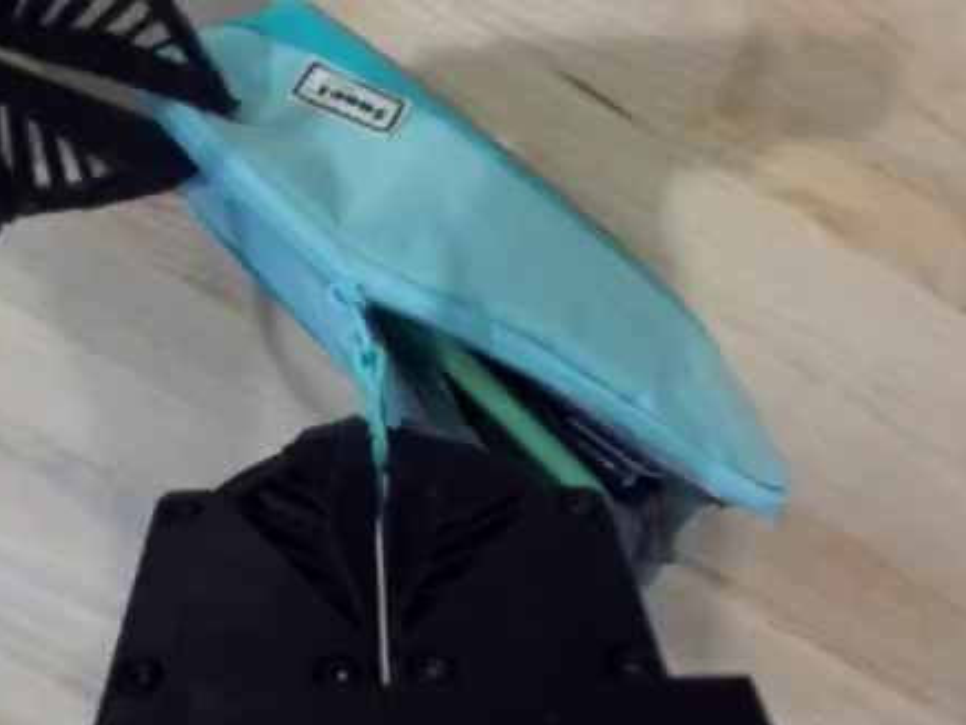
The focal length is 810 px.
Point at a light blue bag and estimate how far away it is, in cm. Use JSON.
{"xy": [377, 211], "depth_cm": 22.4}
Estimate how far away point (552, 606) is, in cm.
14.1
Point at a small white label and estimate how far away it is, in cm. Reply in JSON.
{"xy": [329, 87], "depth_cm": 24.7}
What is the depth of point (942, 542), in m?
0.315
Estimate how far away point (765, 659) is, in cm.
33.8
